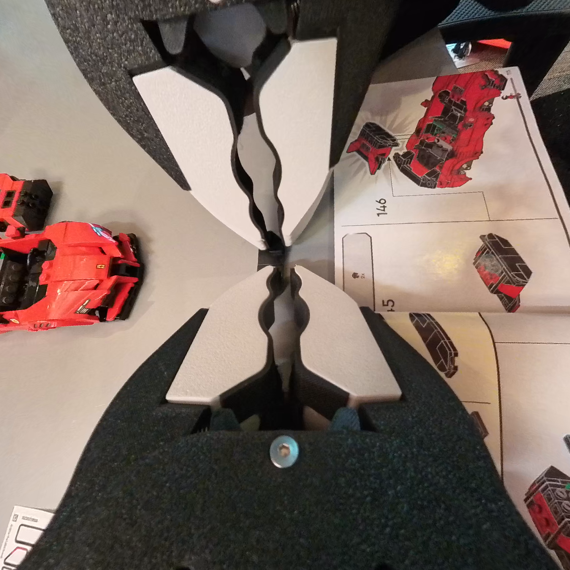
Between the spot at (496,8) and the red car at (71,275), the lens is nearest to the red car at (71,275).
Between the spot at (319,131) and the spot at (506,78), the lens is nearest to the spot at (319,131).
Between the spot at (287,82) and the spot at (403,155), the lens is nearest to the spot at (287,82).
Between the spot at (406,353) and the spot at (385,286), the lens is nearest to the spot at (406,353).
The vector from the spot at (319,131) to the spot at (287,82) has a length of 1.9 centimetres.
